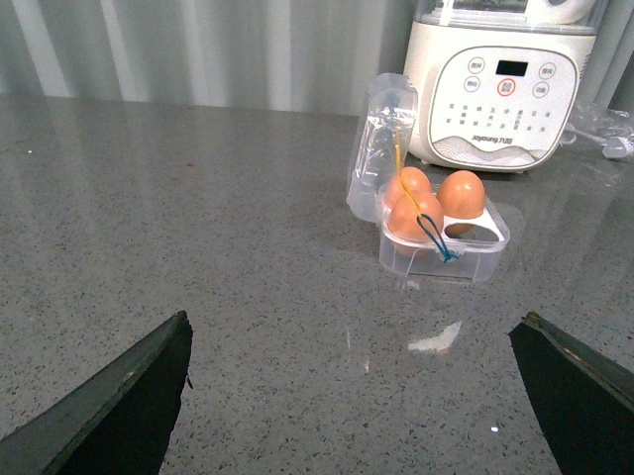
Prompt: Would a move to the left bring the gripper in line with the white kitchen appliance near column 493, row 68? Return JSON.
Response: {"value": false}

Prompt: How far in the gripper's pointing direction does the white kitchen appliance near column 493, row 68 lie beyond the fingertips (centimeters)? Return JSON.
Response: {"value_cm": 39.5}

